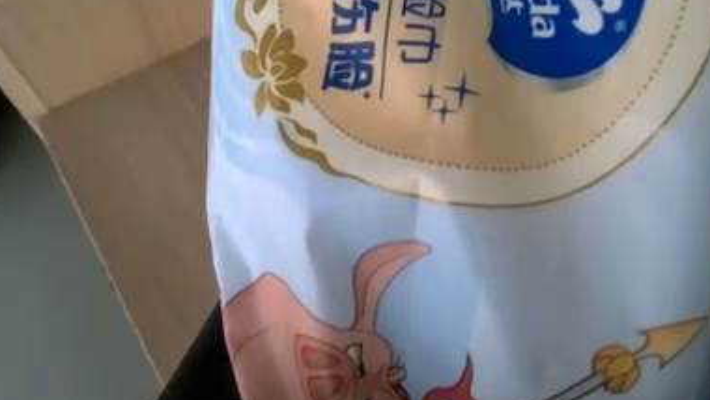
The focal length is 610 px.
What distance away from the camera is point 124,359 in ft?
4.037

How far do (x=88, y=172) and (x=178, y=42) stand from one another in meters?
0.172

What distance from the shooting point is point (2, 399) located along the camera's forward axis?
1198 millimetres

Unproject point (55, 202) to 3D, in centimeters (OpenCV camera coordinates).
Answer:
(-68.5, 1.2, 146.0)

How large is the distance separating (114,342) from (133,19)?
83.6cm

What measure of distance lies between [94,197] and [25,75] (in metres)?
0.136

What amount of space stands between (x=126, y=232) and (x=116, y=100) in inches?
6.14

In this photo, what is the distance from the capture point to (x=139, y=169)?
1.868 feet

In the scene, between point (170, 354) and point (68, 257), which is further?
point (68, 257)

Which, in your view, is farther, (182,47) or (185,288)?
(182,47)

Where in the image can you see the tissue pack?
[482,236]

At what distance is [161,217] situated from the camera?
53.7cm

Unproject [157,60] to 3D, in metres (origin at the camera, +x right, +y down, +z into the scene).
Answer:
(-0.198, -0.139, 0.650)

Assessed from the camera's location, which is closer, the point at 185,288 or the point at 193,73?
the point at 185,288

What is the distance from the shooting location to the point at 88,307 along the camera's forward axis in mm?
1302

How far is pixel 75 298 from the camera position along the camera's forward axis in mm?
1319

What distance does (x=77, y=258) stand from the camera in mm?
1372

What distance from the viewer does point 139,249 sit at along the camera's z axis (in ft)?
1.709
